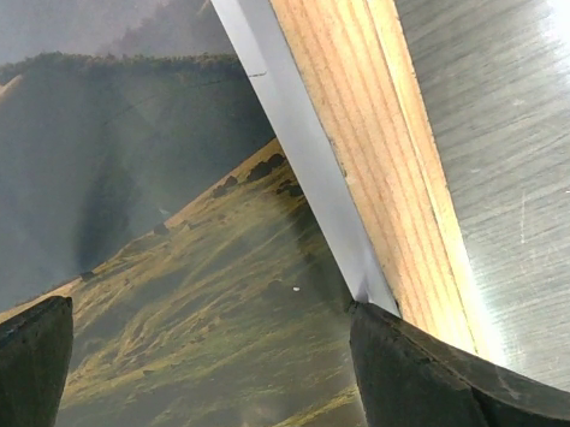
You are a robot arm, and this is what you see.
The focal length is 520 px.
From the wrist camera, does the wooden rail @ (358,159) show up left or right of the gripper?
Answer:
Right.
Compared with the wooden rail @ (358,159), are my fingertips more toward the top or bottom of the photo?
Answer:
Bottom.
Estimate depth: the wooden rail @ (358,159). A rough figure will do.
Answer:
About 12 centimetres.
